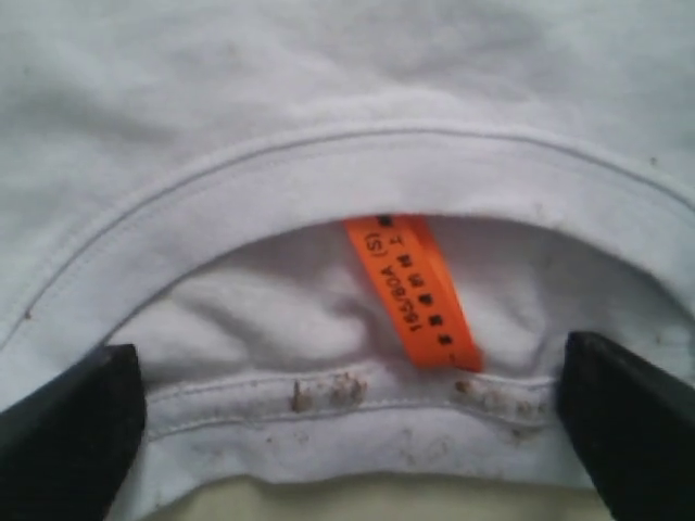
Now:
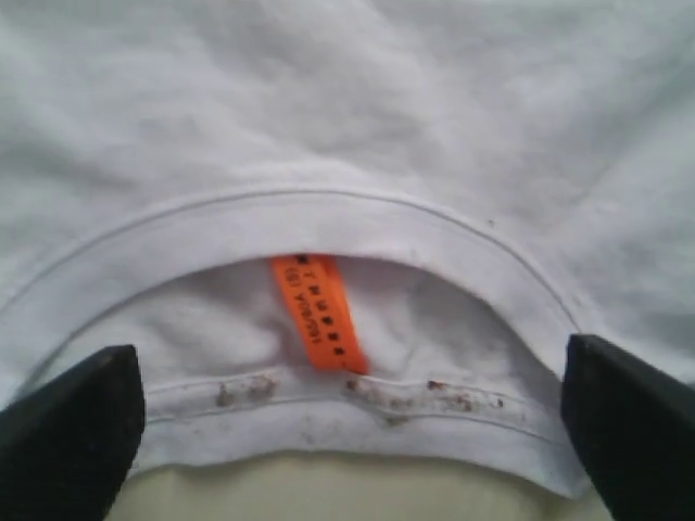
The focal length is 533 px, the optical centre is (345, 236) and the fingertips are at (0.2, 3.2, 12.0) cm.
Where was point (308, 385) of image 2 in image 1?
[406, 386]
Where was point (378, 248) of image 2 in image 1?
[488, 203]
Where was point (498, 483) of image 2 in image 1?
out of view
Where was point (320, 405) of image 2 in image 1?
[423, 414]
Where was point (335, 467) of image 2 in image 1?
[445, 494]
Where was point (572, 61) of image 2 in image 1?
out of view
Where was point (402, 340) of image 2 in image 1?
[529, 326]
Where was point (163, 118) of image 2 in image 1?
[199, 48]
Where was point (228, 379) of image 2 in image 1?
[304, 376]
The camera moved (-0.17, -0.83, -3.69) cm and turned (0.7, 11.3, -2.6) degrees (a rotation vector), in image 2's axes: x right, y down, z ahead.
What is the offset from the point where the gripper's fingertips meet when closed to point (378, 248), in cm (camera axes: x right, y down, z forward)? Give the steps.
In image 1: (488, 203)
Lens distortion: small
Corrected for the turn = (488, 203) rotated by (-0.7, -11.3, 2.6) degrees = (381, 214)
Parallax in y = 214 - 248 = -34 px
Pixels from centre = 214 - 236 = -22 px
Depth = (focal length · move down - pixels from centre · move ahead) / parallax = (533 · (-0.83) - (-22) · (-3.69)) / (-34) = (-442.39 - 81.18) / (-34) = -523.57 / (-34) = 15.4 cm
Right of the camera = (x - centre x) · depth / focal length = (378 - 345) · 15.4 / 533 = 1.0 cm
Down from the camera = (y - centre y) · depth / focal length = (248 - 236) · 15.4 / 533 = 0.3 cm
From the fingertips = (right, down, depth) - fingertips = (1.0, 0.3, 15.4) - (0.2, 3.2, 12.0) = (0.8, -2.9, 3.4) cm
Would the fingertips close on that exact spot? no
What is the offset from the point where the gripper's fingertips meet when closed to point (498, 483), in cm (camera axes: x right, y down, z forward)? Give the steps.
In image 1: out of view, so can't triangulate
Depth ≈ 17.6 cm
Right of the camera = (x - centre x) · depth / focal length = (498 - 345) · 17.6 / 533 = 5.1 cm
Down from the camera = (y - centre y) · depth / focal length = (483 - 236) · 17.6 / 533 = 8.2 cm
From the fingertips = (right, down, depth) - fingertips = (5.1, 8.2, 17.6) - (0.2, 3.2, 12.0) = (4.9, 5.0, 5.6) cm
Would the fingertips close on that exact spot? no
